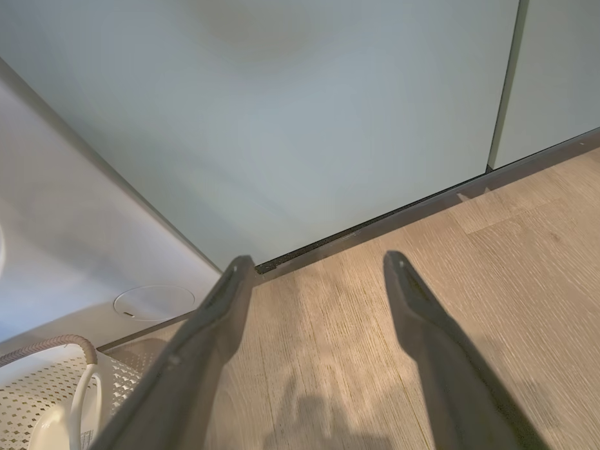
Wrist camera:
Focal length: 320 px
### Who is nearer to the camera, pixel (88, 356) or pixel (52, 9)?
pixel (52, 9)

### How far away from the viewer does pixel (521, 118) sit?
38.4 cm

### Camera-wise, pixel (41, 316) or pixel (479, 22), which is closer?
pixel (479, 22)

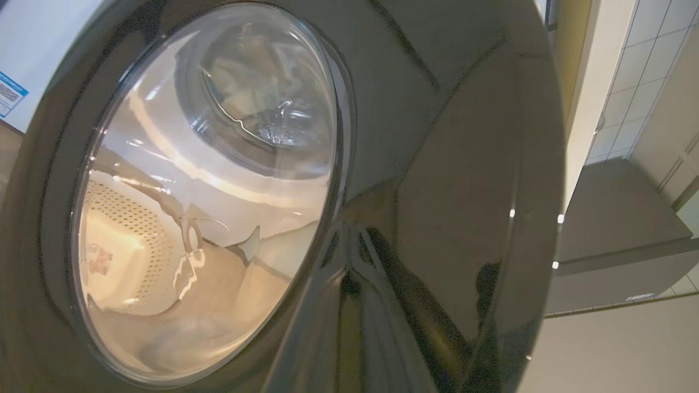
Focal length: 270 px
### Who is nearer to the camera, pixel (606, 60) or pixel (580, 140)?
pixel (606, 60)

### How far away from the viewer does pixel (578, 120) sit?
36.1 cm

